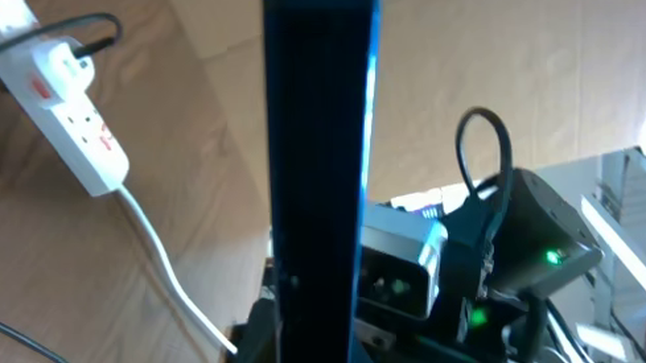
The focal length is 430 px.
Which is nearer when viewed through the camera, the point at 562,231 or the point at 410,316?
the point at 410,316

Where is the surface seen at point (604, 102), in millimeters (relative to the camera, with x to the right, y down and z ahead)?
(519, -146, 801)

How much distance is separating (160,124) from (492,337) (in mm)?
522

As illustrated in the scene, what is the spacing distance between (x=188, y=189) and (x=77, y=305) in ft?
0.927

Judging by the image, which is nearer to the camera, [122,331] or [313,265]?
[313,265]

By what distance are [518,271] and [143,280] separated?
0.404 meters

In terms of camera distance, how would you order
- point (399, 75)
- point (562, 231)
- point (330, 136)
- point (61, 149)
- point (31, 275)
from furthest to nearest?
point (399, 75) → point (61, 149) → point (31, 275) → point (562, 231) → point (330, 136)

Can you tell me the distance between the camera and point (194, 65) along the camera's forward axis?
0.790 meters

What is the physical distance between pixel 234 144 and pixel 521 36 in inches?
22.33

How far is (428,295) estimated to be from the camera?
17.2 cm

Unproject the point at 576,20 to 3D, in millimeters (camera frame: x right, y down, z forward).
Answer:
(424, -269, 730)

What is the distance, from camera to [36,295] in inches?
13.54

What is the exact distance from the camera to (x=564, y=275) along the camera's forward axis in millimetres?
241

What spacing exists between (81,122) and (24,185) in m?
0.084

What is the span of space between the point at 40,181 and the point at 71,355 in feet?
0.516

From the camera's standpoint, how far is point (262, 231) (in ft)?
2.995

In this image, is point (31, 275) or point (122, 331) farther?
point (122, 331)

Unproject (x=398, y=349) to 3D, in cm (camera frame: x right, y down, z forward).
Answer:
(3.4, 7.7, 19.4)

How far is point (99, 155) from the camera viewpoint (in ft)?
1.395

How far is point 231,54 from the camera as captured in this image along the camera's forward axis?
0.811 metres

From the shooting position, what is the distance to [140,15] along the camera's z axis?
2.097 feet

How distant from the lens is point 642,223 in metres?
3.490

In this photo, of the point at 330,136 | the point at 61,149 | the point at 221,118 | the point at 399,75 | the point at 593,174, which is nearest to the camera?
the point at 330,136
